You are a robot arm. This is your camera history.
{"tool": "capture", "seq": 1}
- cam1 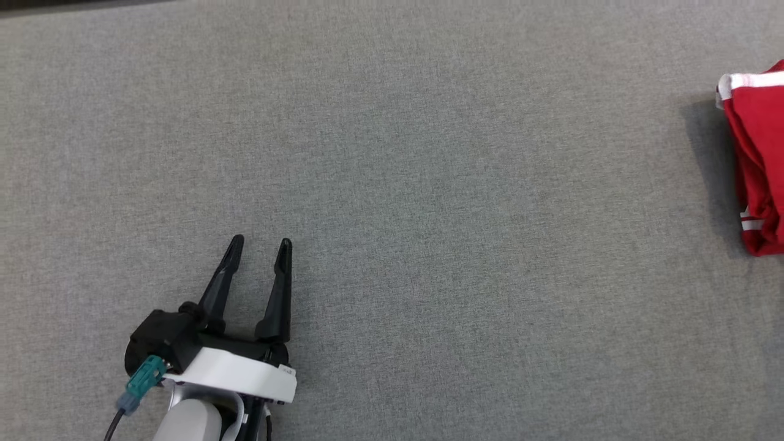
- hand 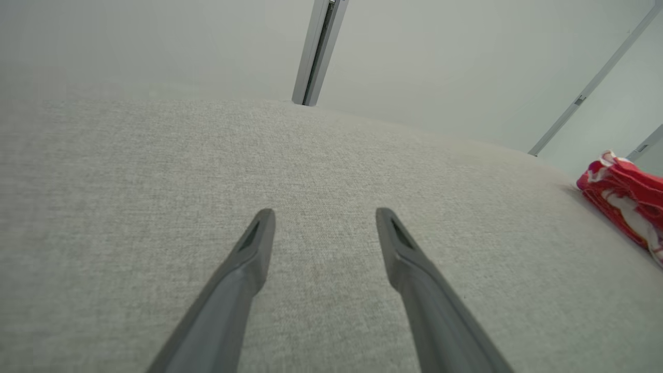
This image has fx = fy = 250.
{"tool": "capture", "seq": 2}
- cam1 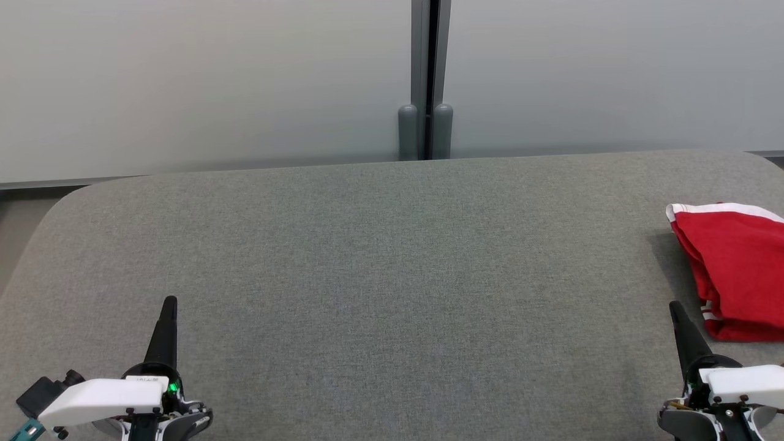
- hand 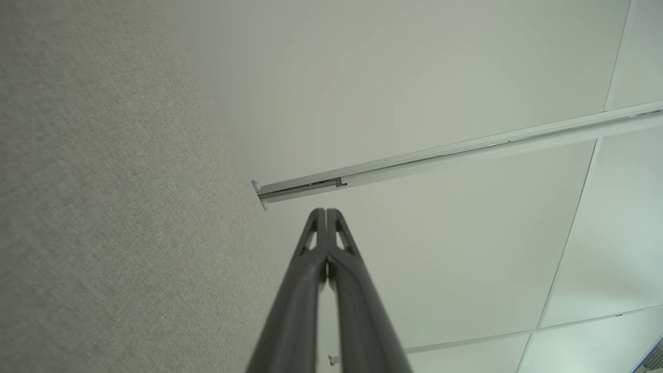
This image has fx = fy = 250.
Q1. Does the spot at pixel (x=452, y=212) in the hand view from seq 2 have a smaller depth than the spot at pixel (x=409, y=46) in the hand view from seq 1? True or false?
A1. false

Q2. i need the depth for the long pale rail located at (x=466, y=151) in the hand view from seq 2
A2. 660mm

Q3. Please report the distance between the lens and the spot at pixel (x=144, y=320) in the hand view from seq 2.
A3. 200mm

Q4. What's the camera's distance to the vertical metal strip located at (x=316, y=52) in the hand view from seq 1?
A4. 596mm

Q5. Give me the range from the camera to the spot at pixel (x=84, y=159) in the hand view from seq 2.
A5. 176mm

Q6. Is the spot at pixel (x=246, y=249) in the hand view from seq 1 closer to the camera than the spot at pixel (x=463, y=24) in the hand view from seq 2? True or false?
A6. true

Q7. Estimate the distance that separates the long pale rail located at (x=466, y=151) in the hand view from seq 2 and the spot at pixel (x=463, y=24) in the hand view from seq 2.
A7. 291mm

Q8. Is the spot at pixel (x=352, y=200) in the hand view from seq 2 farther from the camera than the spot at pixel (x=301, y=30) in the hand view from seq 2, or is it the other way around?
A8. the spot at pixel (x=352, y=200) in the hand view from seq 2

